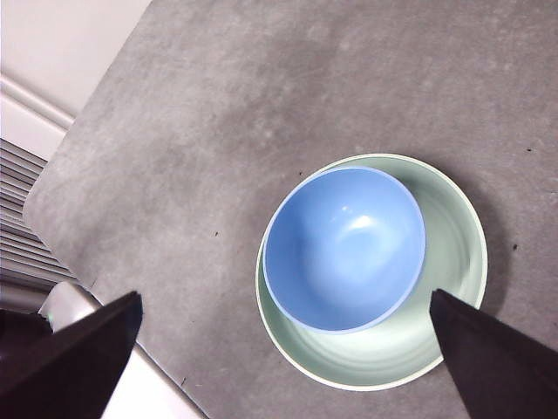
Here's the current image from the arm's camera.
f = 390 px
the bowl at pixel (x=344, y=249) distance to camera (inches): 14.4
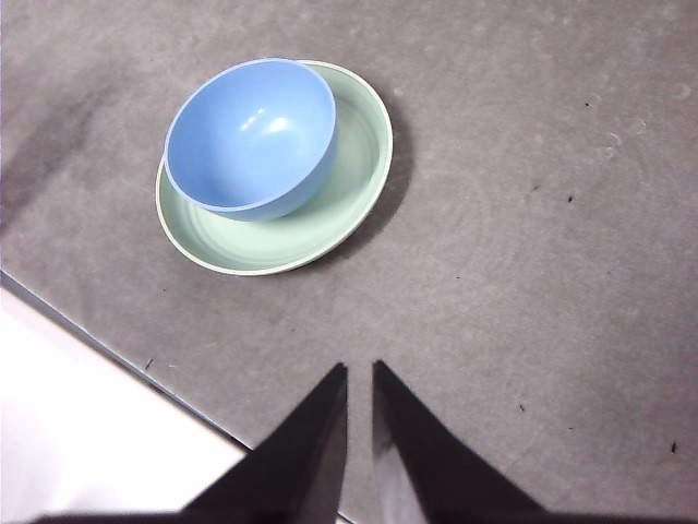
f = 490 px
the plate at pixel (x=354, y=180) distance to camera (inches): 15.2
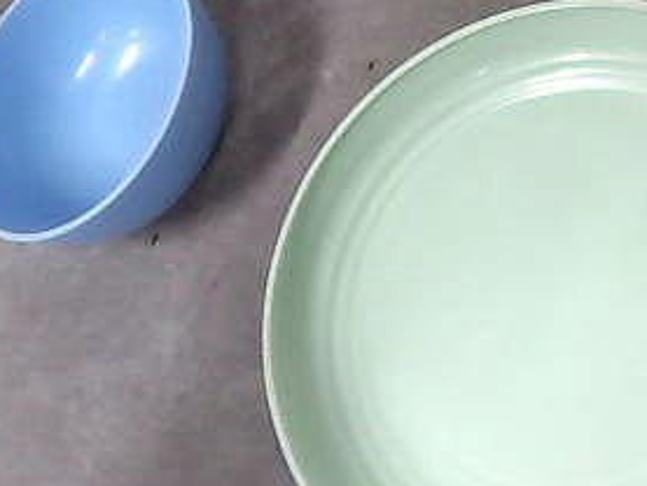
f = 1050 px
the plate at pixel (x=573, y=311) distance to camera (inches): 13.4
